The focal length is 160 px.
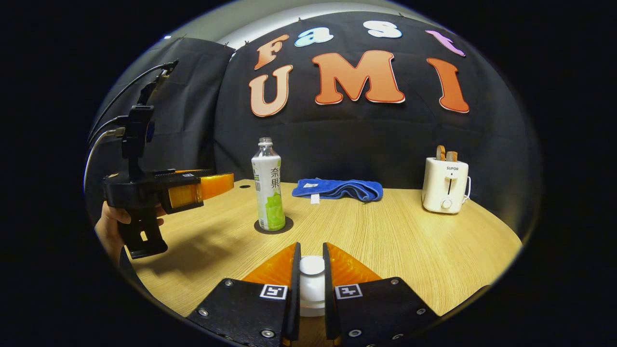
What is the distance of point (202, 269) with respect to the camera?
6.50 inches

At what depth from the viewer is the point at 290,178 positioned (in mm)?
701

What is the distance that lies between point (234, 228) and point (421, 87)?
763mm

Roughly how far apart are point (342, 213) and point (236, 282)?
1.151ft

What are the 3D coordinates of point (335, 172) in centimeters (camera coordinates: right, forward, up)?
(10.0, 60.2, 2.0)

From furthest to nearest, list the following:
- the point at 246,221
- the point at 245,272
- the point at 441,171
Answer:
the point at 246,221
the point at 441,171
the point at 245,272

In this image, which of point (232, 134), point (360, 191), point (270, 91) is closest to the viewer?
point (360, 191)

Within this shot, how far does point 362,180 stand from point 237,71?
3.303 feet

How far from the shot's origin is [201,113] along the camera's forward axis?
0.722m

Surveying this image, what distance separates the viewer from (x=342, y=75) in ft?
1.498

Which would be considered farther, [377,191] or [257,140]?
[257,140]

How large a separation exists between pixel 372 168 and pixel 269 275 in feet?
1.733

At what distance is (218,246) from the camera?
9.65 inches

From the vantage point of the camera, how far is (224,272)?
171 millimetres

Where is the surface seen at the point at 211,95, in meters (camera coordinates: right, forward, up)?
(-0.659, 0.733, 0.625)

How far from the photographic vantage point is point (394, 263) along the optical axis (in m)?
0.179

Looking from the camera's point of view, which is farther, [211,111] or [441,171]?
[211,111]

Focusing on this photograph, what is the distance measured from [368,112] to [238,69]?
837mm

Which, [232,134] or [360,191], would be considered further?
[232,134]

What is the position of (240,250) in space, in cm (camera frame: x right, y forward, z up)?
(-13.1, 23.8, -15.8)

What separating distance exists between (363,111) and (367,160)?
20.6cm

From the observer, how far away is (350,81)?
0.454 meters

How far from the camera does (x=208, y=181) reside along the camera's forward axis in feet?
0.623
